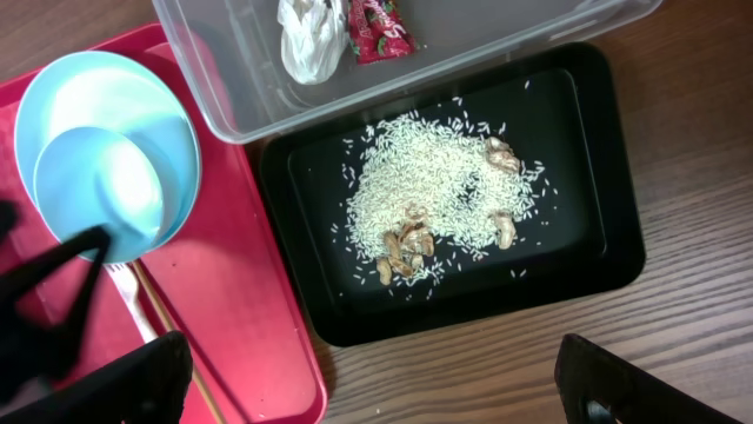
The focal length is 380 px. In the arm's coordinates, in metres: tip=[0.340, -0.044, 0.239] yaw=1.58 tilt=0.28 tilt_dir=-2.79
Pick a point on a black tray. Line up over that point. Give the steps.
Black tray: at (562, 133)
Where the gripper would land: (400, 205)
Error right in the picture ≈ 0.131 m
Error up in the picture ≈ 0.061 m
Picture right, in the arm's axes = (cos(yaw), sin(yaw)) = (cos(1.58), sin(1.58)) = (-0.009, 1.000)
Picture up, in the arm's axes = (-sin(yaw), cos(yaw)) = (-1.000, -0.009)
Move = error right × picture right + error up × picture up = 0.131 × (-0.009, 1.000) + 0.061 × (-1.000, -0.009) = (-0.062, 0.130) m
New position = tip + move = (0.340, -0.044) + (-0.062, 0.130) = (0.278, 0.086) m
Length of the move = √((-0.062)² + 0.130²) = 0.144 m
Lined up to begin with (within 0.02 m)? 0.144 ≥ 0.02, so no
